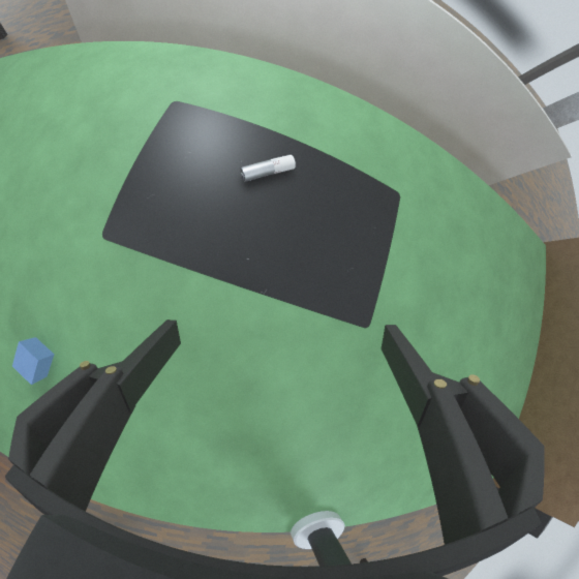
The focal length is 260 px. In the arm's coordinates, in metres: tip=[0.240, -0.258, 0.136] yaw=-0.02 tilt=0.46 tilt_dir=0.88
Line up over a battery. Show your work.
Battery: at (267, 168)
Where the gripper would land: (244, 311)
Offset right in the image ≈ 0.018 m
Offset up in the image ≈ 0.167 m
Image right, in the arm's axes = (cos(yaw), sin(yaw)) = (cos(-0.02), sin(-0.02)) = (1.000, -0.020)
Image up, in the arm's axes = (-sin(yaw), cos(yaw)) = (0.020, 1.000)
Move = offset right × image right + offset up × image up = 0.018 × (1.000, -0.020) + 0.167 × (0.020, 1.000) = (0.021, 0.167) m
New position = tip + move = (0.240, -0.258) + (0.021, 0.167) = (0.261, -0.091) m
Length of the move = √(0.021² + 0.167²) = 0.168 m
Already lined up (within 0.02 m)? 0.168 ≥ 0.02, so no
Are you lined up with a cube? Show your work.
Cube: at (32, 360)
Where the gripper would land: (244, 311)
Offset right in the image ≈ -0.261 m
Offset up in the image ≈ -0.062 m
Image right, in the arm's axes = (cos(yaw), sin(yaw)) = (cos(-0.02), sin(-0.02)) = (1.000, -0.020)
Image up, in the arm's axes = (-sin(yaw), cos(yaw)) = (0.020, 1.000)
Move = offset right × image right + offset up × image up = -0.261 × (1.000, -0.020) + (-0.062) × (0.020, 1.000) = (-0.262, -0.057) m
New position = tip + move = (0.240, -0.258) + (-0.262, -0.057) = (-0.022, -0.315) m
Length of the move = √((-0.262)² + (-0.057)²) = 0.268 m
Lined up (within 0.02 m)? 0.268 ≥ 0.02, so no
